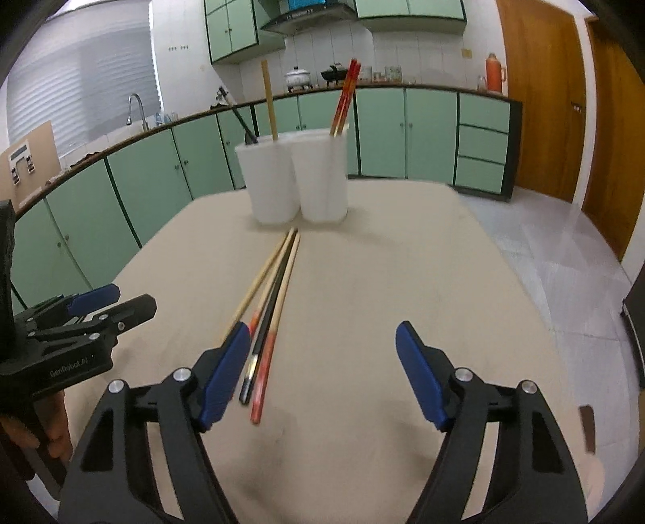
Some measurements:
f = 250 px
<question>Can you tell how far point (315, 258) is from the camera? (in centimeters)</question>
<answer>27.6</answer>
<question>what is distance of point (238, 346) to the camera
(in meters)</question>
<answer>0.095</answer>
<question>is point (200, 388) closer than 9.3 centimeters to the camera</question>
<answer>yep</answer>
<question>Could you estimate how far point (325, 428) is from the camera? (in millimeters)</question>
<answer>132</answer>
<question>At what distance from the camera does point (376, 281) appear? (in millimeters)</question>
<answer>236</answer>
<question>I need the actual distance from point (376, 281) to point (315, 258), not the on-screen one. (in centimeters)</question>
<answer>7.6</answer>
